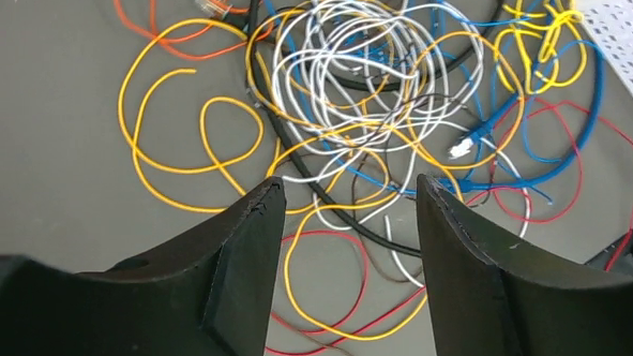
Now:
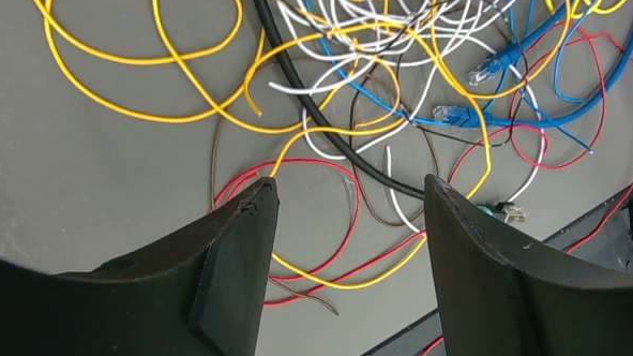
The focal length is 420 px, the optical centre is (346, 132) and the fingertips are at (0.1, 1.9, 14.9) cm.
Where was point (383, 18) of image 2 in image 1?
[364, 119]
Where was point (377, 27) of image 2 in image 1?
[364, 125]
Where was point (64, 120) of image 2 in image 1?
[144, 217]
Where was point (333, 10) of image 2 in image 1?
[327, 118]
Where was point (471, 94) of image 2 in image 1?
[450, 167]
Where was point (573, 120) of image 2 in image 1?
[552, 178]
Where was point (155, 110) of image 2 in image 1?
[205, 204]
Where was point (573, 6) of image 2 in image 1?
[530, 85]
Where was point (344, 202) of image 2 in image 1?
[354, 264]
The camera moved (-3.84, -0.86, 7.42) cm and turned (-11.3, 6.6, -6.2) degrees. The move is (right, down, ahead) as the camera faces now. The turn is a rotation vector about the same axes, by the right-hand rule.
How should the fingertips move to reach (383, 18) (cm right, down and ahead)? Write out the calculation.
Match in image 1: (364, 119)
Lens distortion: small
Without the rotation = (364, 119) rotated by (11.3, -6.6, 6.2) degrees = (321, 34)
Disparity in x = 321 - 383 = -62 px
Pixels from centre = 321 - 346 = -25 px
Depth = (focal length · move right - pixels from centre · move ahead) / disparity = (420 · (-3.84) - (-25) · 7.42) / (-62) = (-1612.8 - (-185.5)) / (-62) = -1427.3 / (-62) = 23.0 cm
Right of the camera = (x - centre x) · depth / focal length = (383 - 346) · 23.0 / 420 = 2.0 cm
Down from the camera = (y - centre y) · depth / focal length = (18 - 132) · 23.0 / 420 = -6.2 cm
Offset = (right, down, depth) - fingertips = (2.0, -6.2, 23.0) - (0.1, 1.9, 14.9) = (1.9, -8.1, 8.1) cm
Between the fingers? no
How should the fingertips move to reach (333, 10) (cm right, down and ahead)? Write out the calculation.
Match in image 1: (327, 118)
Lens distortion: small
Without the rotation = (327, 118) rotated by (11.3, -6.6, 6.2) degrees = (283, 28)
Disparity in x = 283 - 333 = -50 px
Pixels from centre = 283 - 346 = -63 px
Depth = (focal length · move right - pixels from centre · move ahead) / disparity = (420 · (-3.84) - (-63) · 7.42) / (-50) = (-1612.8 - (-467.46)) / (-50) = -1145.34 / (-50) = 22.9 cm
Right of the camera = (x - centre x) · depth / focal length = (333 - 346) · 22.9 / 420 = -0.7 cm
Down from the camera = (y - centre y) · depth / focal length = (10 - 132) · 22.9 / 420 = -6.7 cm
Offset = (right, down, depth) - fingertips = (-0.7, -6.7, 22.9) - (0.1, 1.9, 14.9) = (-0.8, -8.6, 8.0) cm
Between the fingers? no
